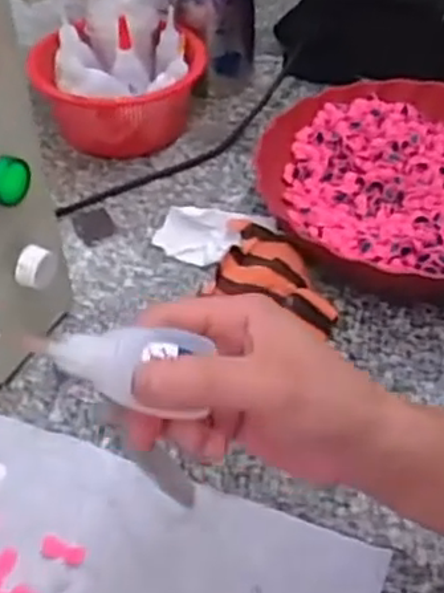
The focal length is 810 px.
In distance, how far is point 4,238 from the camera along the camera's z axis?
493mm

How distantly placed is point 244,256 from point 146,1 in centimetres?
25.3

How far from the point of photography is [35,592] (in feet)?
1.405

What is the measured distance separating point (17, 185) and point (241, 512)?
222mm

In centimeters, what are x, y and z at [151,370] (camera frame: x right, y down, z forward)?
(-2.6, 2.8, 30.6)

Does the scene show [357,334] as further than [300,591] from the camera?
Yes

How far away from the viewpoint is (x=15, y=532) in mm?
454

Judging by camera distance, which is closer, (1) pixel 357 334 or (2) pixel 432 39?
(1) pixel 357 334

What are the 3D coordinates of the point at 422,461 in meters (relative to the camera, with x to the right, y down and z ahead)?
(0.086, 0.070, 0.345)

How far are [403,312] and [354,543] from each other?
184 millimetres

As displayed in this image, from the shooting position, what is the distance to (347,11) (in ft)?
2.435

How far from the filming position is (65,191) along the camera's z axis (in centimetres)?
68.0

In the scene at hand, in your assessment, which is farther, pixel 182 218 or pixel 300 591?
pixel 182 218

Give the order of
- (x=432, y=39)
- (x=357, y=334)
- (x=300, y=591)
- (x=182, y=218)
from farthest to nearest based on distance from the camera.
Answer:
(x=432, y=39) > (x=182, y=218) > (x=357, y=334) > (x=300, y=591)

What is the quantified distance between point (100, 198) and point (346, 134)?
214mm

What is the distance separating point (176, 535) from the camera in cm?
45.4

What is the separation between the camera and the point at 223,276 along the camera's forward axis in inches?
23.34

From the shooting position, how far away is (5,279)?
1.687 ft

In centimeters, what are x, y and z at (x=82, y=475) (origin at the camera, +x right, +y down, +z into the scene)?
(-8.1, 10.4, 48.2)

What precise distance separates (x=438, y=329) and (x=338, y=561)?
0.190 m

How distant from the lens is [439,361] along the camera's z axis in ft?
1.756

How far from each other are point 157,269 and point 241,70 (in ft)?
0.921

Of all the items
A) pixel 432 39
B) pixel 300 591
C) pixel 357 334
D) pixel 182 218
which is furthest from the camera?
pixel 432 39
